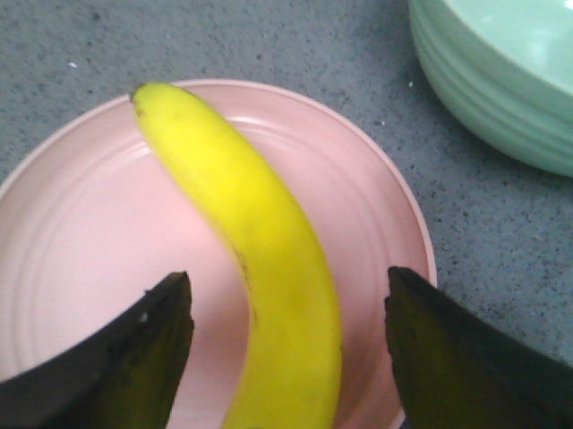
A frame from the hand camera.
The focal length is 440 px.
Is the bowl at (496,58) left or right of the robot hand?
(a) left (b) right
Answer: b
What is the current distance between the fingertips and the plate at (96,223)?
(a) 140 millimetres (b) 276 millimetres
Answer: a
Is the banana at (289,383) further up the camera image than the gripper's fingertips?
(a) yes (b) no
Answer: b
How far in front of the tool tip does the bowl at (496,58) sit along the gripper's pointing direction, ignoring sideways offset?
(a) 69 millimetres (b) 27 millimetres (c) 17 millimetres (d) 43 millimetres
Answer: a
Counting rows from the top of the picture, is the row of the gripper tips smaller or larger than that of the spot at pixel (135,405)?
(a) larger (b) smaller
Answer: b
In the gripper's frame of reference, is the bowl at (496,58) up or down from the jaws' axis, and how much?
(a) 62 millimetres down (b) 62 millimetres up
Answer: b
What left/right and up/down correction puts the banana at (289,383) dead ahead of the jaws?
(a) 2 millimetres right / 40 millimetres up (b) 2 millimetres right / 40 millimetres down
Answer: b
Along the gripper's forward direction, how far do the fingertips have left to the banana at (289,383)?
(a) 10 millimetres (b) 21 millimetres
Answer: b
